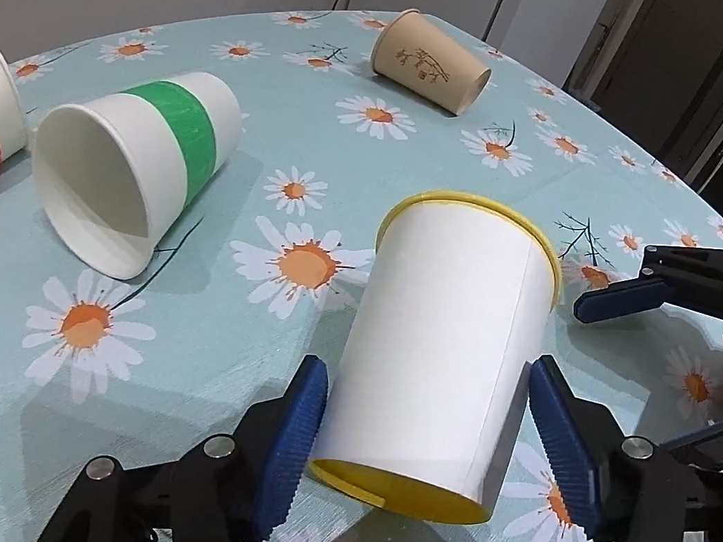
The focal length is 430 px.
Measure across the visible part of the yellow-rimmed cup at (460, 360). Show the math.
Real span: about 5.3 cm
Edge pixels: (352, 328), (527, 381)
Span in pixels = sqrt((527 - 352)^2 + (381 - 328)^2) = 183 px
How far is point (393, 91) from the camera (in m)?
0.349
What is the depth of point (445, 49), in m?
0.319
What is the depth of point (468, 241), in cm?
12.9
